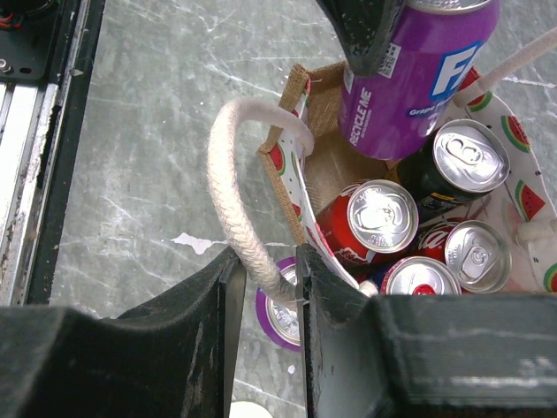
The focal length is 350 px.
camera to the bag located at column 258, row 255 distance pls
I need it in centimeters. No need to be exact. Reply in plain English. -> The bag located at column 258, row 255 lies at roughly 12cm from the camera.
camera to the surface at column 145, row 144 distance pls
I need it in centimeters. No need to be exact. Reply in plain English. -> The surface at column 145, row 144 lies at roughly 36cm from the camera.
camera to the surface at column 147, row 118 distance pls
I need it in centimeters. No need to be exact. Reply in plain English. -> The surface at column 147, row 118 lies at roughly 36cm from the camera.
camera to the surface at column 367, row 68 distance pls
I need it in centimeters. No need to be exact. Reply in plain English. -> The surface at column 367, row 68 lies at roughly 16cm from the camera.
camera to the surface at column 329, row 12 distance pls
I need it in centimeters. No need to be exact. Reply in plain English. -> The surface at column 329, row 12 lies at roughly 16cm from the camera.
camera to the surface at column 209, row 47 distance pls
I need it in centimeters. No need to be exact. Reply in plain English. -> The surface at column 209, row 47 lies at roughly 39cm from the camera.
